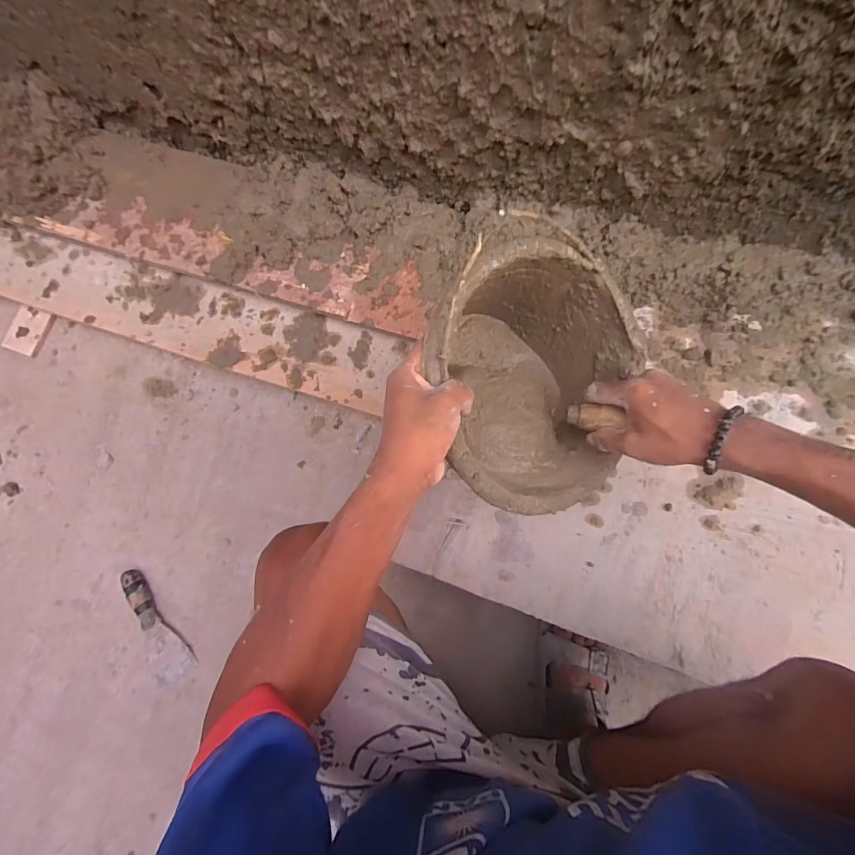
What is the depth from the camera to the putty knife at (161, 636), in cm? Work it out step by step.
Opposite edges: (126, 570), (180, 679)
Actual span parallel to the image plane ≈ 20.3 cm
Apparent span = √((180 − 126)² + (679 − 570)²) = 122 px
Focal length ≈ 410 px
Distance = focal length × actual span / apparent span = 410 × 20.3 / 122 = 68.2 cm
